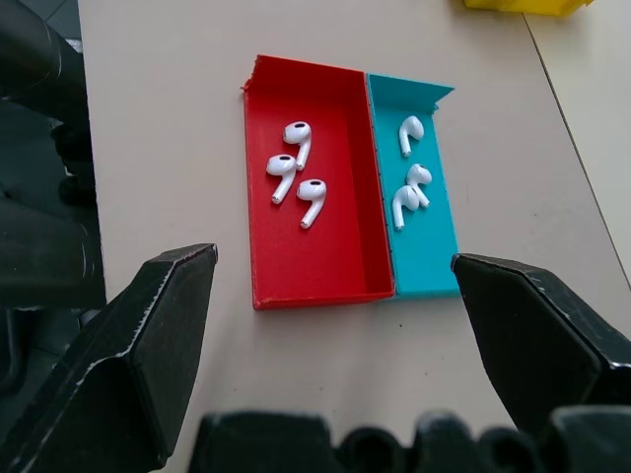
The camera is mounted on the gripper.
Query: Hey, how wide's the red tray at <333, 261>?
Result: About 0.079 m
